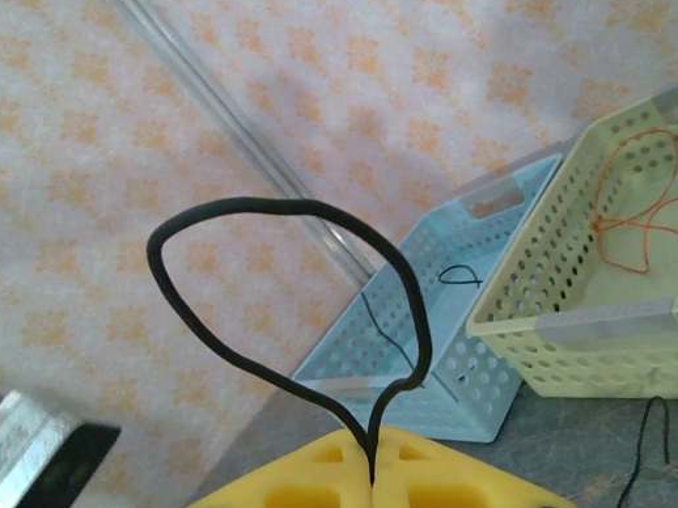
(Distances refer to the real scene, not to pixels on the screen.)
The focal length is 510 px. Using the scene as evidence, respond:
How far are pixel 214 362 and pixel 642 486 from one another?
60.8 cm

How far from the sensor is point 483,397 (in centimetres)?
35.7

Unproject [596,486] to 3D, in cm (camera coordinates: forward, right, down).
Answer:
(27.6, 14.5, 13.1)

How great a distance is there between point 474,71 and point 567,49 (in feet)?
0.335

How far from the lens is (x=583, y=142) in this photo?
1.557 ft

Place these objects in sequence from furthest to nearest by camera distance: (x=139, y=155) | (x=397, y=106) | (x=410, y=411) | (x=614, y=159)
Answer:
(x=139, y=155), (x=397, y=106), (x=614, y=159), (x=410, y=411)

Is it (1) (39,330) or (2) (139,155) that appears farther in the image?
(2) (139,155)

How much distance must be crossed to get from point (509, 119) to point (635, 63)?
0.139 m

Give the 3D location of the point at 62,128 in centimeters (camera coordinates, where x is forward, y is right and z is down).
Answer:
(72.2, -37.7, -17.1)

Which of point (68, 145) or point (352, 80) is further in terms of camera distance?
point (68, 145)

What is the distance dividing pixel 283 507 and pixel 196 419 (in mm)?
713

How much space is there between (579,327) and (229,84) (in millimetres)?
698

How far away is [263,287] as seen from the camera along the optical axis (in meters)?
0.823

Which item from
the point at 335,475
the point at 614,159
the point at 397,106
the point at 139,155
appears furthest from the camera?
the point at 139,155

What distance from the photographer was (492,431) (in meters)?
0.357

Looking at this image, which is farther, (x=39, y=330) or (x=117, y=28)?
(x=117, y=28)

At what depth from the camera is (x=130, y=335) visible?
27.97 inches

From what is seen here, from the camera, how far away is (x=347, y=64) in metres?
0.646

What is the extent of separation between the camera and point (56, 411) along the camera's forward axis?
0.181 meters

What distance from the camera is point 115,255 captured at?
72.2 cm

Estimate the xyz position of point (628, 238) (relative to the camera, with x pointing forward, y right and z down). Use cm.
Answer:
(43.3, 25.6, -1.3)

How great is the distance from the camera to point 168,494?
691mm

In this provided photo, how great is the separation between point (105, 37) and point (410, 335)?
0.627 m
